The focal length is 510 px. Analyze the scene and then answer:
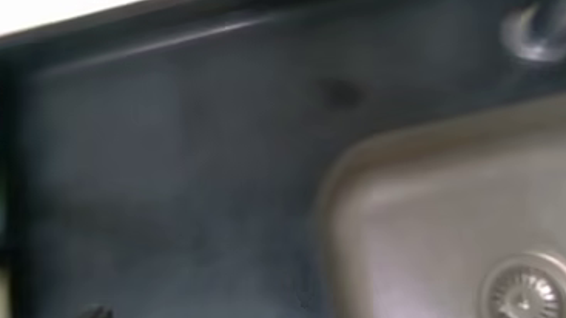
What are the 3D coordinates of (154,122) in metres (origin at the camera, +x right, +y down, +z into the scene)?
(-0.115, -0.033, 0.454)

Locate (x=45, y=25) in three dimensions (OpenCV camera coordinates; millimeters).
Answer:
(-201, -113, 423)

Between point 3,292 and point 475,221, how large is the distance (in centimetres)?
38.6

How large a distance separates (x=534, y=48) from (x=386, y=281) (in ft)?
0.755

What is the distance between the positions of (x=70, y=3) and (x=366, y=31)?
0.254 metres

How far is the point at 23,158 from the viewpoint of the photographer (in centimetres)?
45.5

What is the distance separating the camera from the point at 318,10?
45.9 centimetres

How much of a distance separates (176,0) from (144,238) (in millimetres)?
206

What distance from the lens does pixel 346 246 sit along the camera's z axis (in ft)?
1.366

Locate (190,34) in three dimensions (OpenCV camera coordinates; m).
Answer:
(-0.085, -0.114, 0.465)

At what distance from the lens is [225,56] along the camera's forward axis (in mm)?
459

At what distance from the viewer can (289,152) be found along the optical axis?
0.436 metres

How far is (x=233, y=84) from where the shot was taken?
453 mm

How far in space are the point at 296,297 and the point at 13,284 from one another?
24.3 centimetres

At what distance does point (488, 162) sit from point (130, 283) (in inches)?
12.50

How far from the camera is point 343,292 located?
408 mm

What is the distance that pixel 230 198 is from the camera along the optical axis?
43.5 cm

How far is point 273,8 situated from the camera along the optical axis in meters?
0.460
